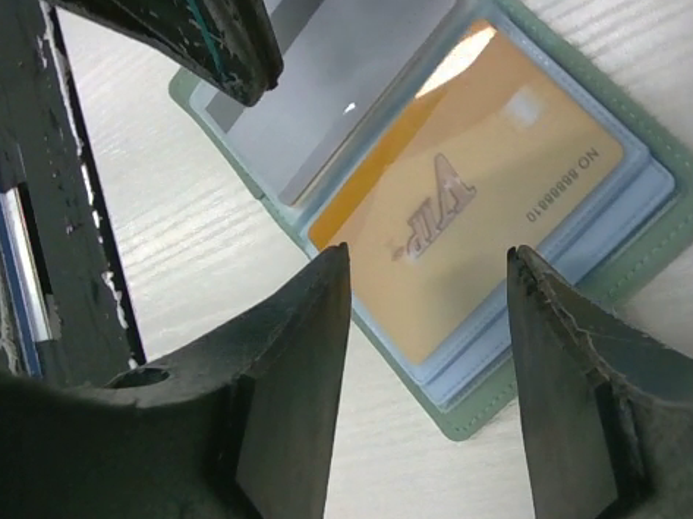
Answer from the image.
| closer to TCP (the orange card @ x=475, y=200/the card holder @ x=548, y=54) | orange card |
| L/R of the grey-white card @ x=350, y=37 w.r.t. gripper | left |
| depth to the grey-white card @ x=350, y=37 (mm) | 192 |
